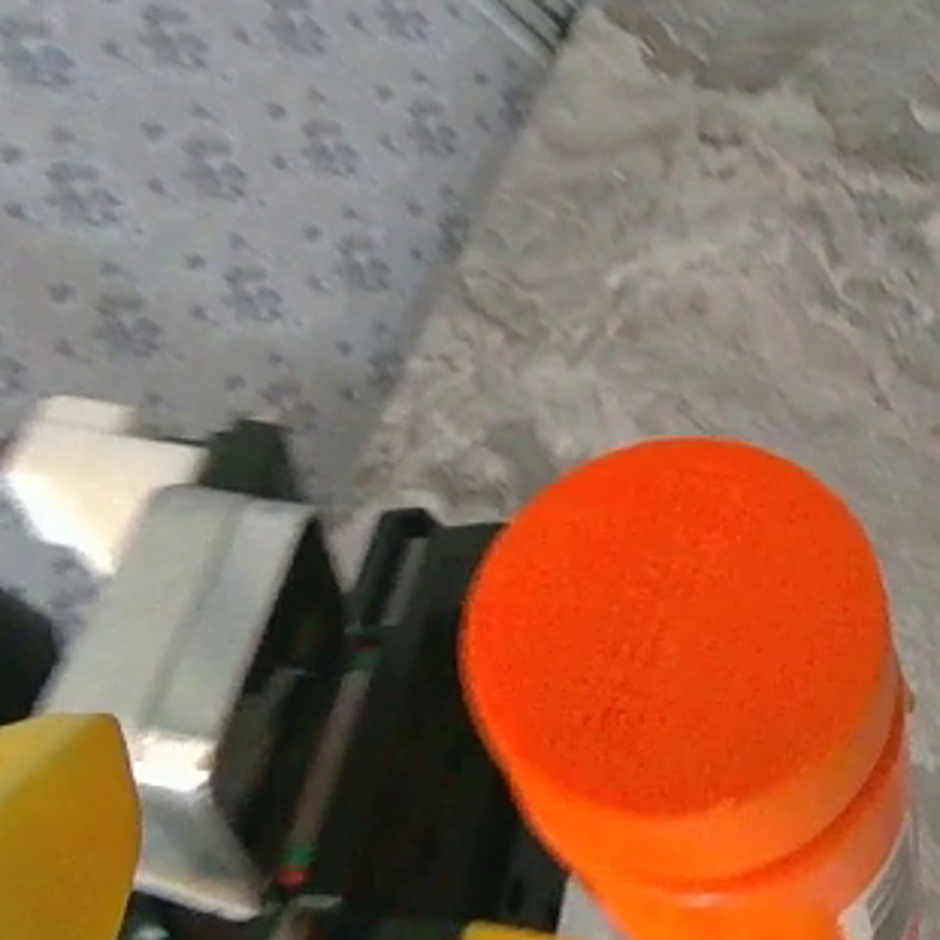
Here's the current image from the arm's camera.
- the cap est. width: 5 cm
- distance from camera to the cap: 13 cm
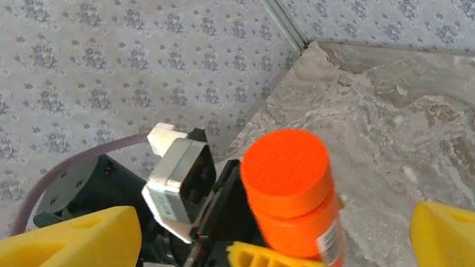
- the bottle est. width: 5 cm
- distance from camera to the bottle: 17 cm
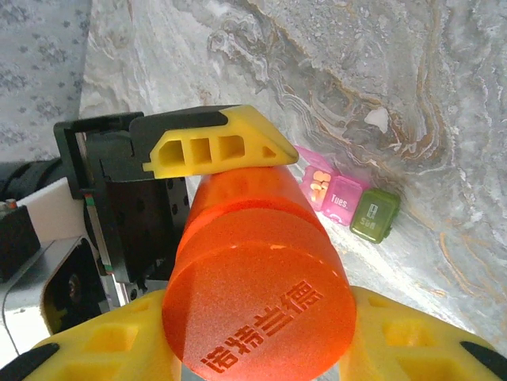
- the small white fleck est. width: 2 cm
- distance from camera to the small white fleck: 26 cm
